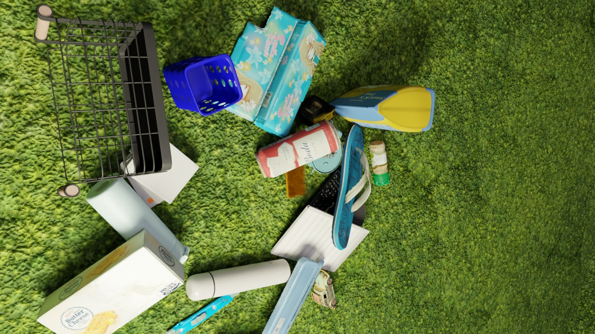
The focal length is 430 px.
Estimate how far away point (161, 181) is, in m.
0.734
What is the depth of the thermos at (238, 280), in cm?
89.0
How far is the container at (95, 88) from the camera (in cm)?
60.4
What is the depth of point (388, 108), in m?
0.892
